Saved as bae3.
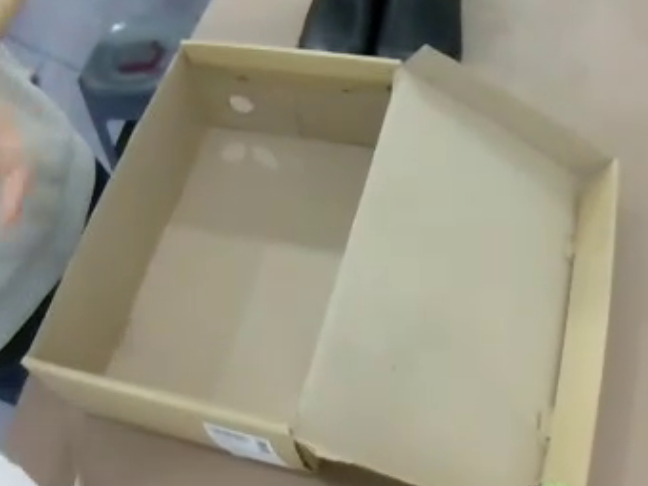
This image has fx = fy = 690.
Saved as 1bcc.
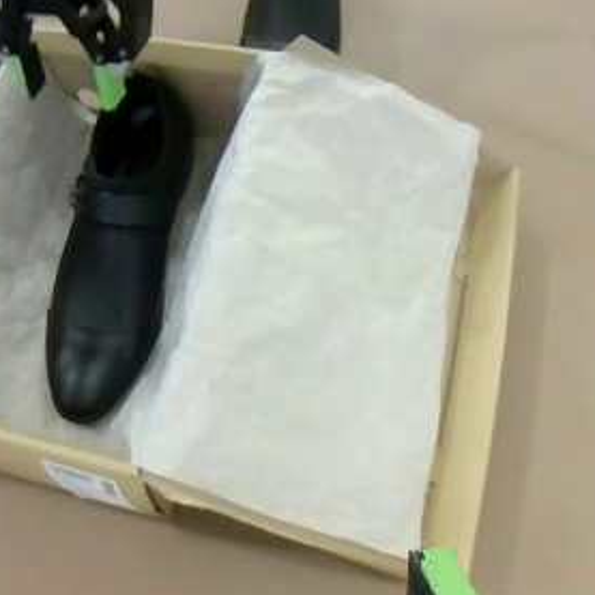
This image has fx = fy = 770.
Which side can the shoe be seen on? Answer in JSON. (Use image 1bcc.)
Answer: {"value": "left"}
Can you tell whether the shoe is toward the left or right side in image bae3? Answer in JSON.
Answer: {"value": "right"}
